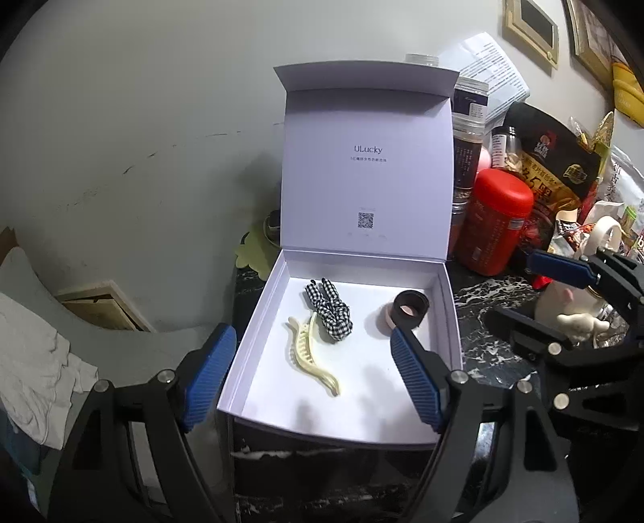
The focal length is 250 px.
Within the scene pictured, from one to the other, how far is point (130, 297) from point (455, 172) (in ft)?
2.749

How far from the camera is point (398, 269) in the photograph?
1.037 feet

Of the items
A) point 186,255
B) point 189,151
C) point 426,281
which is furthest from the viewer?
point 186,255

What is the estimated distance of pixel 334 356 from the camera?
273 millimetres

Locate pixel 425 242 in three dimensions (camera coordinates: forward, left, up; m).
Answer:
(0.292, -0.142, 0.020)

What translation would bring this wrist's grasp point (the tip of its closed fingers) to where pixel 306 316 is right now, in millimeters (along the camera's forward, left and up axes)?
(189, 9, -42)

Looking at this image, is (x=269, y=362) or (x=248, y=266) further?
(x=248, y=266)

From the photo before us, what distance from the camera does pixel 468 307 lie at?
0.302 metres

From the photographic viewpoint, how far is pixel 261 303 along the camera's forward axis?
28.0cm

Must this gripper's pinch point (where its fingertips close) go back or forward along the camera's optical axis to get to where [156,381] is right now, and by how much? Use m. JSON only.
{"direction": "back", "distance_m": 0.066}

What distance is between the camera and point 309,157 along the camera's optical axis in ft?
0.983

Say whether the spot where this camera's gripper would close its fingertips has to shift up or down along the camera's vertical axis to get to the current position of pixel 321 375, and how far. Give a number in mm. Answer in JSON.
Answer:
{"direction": "down", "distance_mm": 94}

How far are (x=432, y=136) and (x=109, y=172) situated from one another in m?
0.573

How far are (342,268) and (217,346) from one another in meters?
0.257

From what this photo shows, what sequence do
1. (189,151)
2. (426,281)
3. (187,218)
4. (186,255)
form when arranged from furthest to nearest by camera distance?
(186,255) → (187,218) → (189,151) → (426,281)

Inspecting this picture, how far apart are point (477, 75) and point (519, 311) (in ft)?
1.350

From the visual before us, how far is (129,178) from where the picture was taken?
37.5 centimetres

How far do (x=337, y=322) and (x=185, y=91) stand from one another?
1.395ft

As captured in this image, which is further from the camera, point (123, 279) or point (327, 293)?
point (123, 279)

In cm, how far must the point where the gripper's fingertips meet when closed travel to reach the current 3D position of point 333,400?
16.0

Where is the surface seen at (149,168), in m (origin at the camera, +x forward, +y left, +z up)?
(0.373, 0.312, 0.170)

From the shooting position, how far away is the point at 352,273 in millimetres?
337

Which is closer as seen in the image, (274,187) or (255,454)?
(255,454)

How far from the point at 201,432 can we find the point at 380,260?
0.556 meters

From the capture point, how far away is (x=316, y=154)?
0.297 m

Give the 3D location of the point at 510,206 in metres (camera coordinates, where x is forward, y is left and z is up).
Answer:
(0.249, -0.265, 0.068)

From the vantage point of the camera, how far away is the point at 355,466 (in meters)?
0.178
